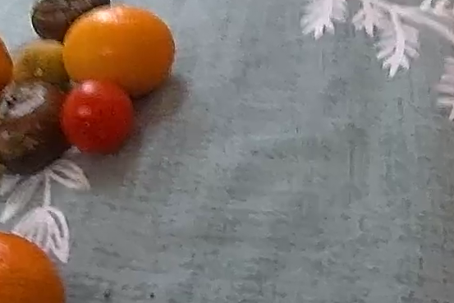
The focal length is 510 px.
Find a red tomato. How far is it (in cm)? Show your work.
Location: (98, 107)
Endpoints: (97, 80), (97, 153)
Apparent span = 153 - 80 = 73 px
Actual span ≈ 2.5 cm
Depth = focal length · actual span / apparent span = 510 · 2.5 / 73 = 17.5 cm
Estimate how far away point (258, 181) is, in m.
0.16
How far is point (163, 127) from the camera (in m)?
0.18
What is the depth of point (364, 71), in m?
0.19
